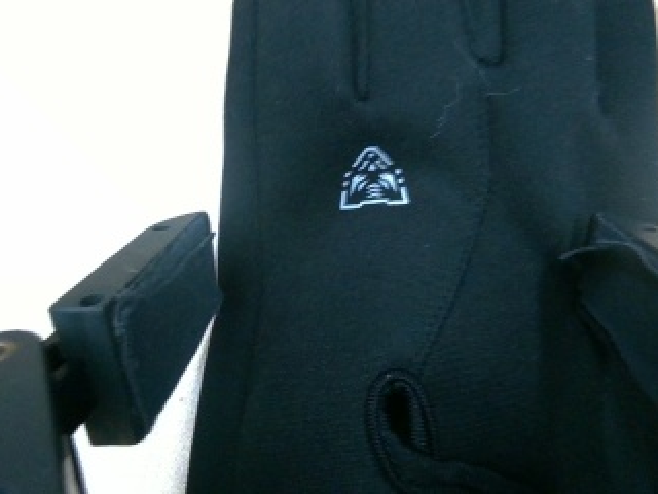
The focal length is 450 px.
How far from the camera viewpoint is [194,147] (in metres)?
0.111

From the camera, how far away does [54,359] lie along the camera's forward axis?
6.8cm

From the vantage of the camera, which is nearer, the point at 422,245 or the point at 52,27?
the point at 422,245

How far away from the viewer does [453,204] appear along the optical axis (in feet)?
0.336

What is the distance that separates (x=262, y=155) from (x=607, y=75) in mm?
95

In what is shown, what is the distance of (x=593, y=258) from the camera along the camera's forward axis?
88 mm

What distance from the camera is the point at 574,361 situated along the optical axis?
92 millimetres

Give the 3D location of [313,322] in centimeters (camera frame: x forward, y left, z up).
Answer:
(9.6, 0.3, -1.6)

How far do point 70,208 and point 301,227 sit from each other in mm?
59

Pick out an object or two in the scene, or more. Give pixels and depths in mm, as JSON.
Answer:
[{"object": "top glove", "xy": [424, 124], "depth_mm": 110}]

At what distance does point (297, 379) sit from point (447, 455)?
1.31 inches

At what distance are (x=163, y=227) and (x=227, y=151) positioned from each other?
0.029 meters

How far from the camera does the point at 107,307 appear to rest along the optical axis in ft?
0.216

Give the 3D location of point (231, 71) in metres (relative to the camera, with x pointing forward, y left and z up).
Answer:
(0.119, 0.025, 0.046)

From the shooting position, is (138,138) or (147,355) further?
(138,138)

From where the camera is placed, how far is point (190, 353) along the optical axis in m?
0.087

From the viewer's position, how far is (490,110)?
11.0cm
